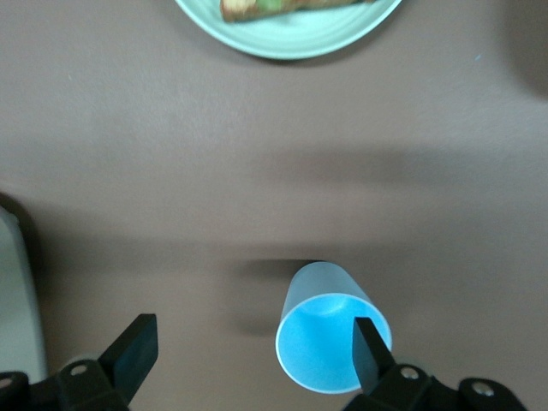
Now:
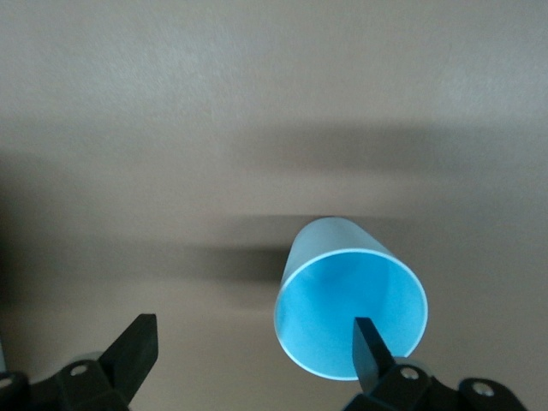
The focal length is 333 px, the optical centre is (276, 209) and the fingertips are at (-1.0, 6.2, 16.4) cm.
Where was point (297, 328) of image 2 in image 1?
[295, 351]
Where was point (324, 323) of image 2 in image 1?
[318, 348]
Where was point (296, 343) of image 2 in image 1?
[294, 364]
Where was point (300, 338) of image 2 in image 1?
[297, 359]
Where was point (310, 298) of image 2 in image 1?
[306, 327]
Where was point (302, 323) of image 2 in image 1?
[300, 347]
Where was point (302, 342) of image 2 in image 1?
[299, 362]
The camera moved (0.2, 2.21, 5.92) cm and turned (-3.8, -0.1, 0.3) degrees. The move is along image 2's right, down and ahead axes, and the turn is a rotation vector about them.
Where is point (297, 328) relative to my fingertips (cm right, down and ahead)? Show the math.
Same point in image 1: (295, 351)
Lens distortion: small
With the camera's turn undone = (295, 351) rotated by (3.8, 0.1, -0.3) degrees = (296, 325)
Shift in y = 325 - 328 = -3 px, too small to triangulate
Depth: about 19.6 cm
Right of the camera = (x - centre x) * depth / focal length = (297 - 276) * 19.6 / 333 = 1.2 cm
Down from the camera = (y - centre y) * depth / focal length = (328 - 209) * 19.6 / 333 = 7.0 cm
Offset = (right, down, depth) - fingertips = (1.2, 7.0, 19.6) - (-1.0, 6.2, 16.4) = (2.2, 0.8, 3.2) cm
Would closing now pinch that exact spot? no
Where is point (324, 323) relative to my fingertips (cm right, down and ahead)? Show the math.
Same point in image 1: (318, 348)
Lens distortion: small
With the camera's turn undone = (318, 348) rotated by (3.8, 0.1, -0.3) degrees = (318, 323)
Shift in x = 318 - 324 = -6 px, too small to triangulate
Depth: about 21.3 cm
Right of the camera = (x - centre x) * depth / focal length = (324 - 276) * 21.3 / 333 = 3.1 cm
Down from the camera = (y - centre y) * depth / focal length = (323 - 209) * 21.3 / 333 = 7.3 cm
Offset = (right, down, depth) - fingertips = (3.1, 7.3, 21.3) - (-1.0, 6.2, 16.4) = (4.1, 1.1, 4.9) cm
Would closing now pinch that exact spot? no
